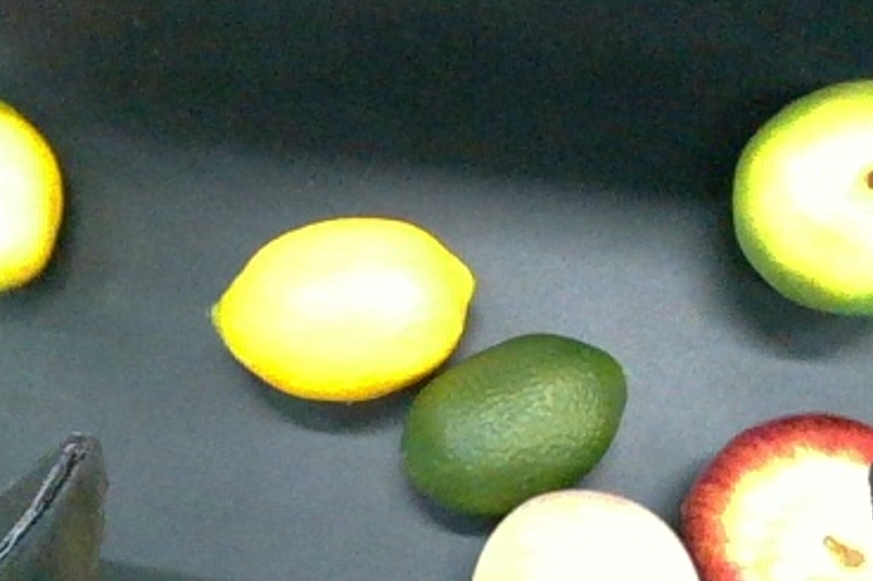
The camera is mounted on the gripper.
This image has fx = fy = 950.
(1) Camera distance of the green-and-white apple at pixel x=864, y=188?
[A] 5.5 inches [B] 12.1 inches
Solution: [B] 12.1 inches
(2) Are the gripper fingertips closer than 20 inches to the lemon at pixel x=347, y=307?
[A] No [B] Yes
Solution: [B] Yes
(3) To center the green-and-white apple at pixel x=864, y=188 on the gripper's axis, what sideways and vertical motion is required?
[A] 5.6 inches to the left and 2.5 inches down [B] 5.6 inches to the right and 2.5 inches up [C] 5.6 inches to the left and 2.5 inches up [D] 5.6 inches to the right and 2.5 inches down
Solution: [D] 5.6 inches to the right and 2.5 inches down
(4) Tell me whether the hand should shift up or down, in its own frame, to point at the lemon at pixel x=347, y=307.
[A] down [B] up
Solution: [A] down
